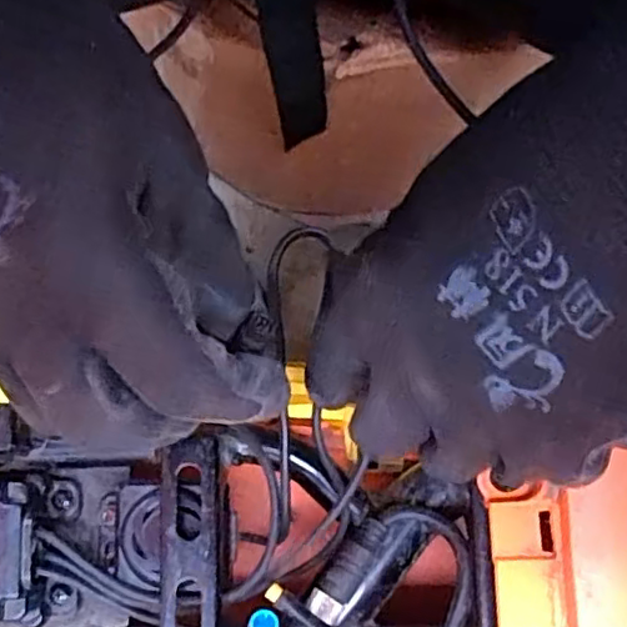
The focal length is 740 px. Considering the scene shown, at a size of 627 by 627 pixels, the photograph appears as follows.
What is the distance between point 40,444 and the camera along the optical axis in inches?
11.77

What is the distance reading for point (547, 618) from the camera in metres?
0.251

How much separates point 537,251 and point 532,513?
13.6cm

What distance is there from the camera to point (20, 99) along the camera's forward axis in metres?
0.173

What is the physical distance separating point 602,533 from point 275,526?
4.59 inches

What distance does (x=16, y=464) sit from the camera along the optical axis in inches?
11.84

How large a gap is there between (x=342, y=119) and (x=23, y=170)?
0.364m

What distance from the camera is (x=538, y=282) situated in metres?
0.166

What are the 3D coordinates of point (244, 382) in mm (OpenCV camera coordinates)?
(-19, 20, 200)

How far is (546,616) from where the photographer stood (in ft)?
0.825

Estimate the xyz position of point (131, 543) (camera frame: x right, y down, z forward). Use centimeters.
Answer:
(-7.4, 9.4, 28.5)

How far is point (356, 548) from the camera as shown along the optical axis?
28.7 cm

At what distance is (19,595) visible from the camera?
10.92 inches

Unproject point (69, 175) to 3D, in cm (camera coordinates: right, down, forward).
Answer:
(-5.6, -3.0, 17.3)

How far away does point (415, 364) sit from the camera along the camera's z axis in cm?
18.2
